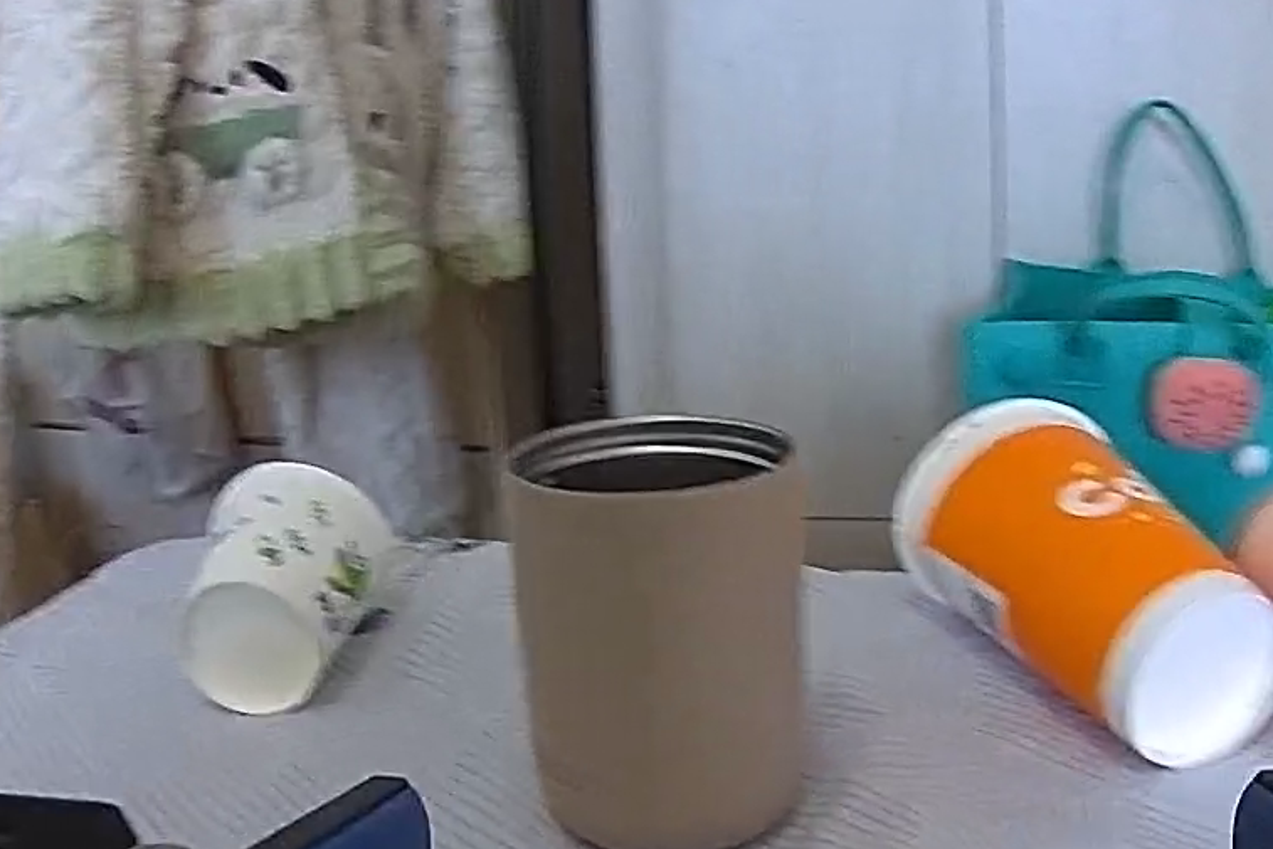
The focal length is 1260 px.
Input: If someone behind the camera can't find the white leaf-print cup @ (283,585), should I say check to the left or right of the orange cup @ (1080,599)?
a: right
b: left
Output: b
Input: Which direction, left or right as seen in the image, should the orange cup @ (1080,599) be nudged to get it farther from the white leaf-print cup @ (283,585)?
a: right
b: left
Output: a
